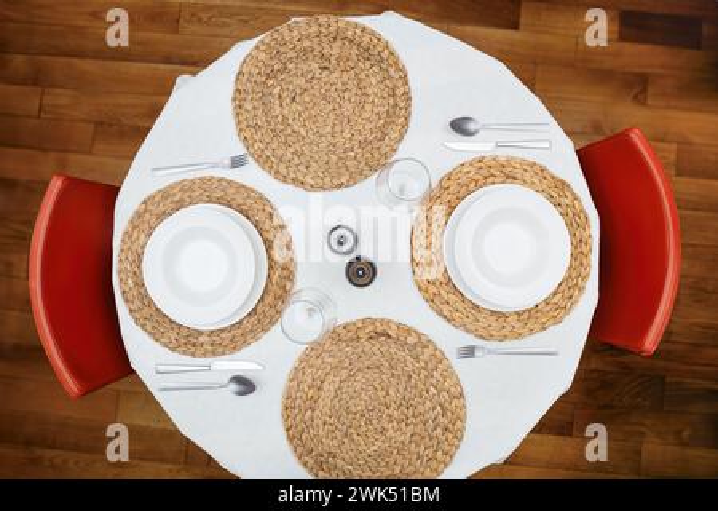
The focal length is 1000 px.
**Give me the range from the camera to the white dinner plate at column 205, row 267. (in meters)**
2.01 m

**How far back from the lens is the woven placemat at column 374, row 404 (meters)?**
2.06 m

**Work out how far the silver knife at column 208, row 366 is from the camera's viewpoint. (in meters)**
2.12 m

**In three-dimensional space, how far apart are the silver fork at column 501, row 350 and the woven placemat at column 374, row 404 (meters)?**
0.30 m

**Looking at this photo, what's the depth of the silver fork at column 501, row 350 (meters)?**
2.11 m

**dist the silver knife at column 208, row 366 to the white dinner plate at column 205, row 267 (meters)?**
0.24 m

**Please tell me the depth of the spot at column 227, row 198 as seen from the camera. (in meters)**
2.09 m

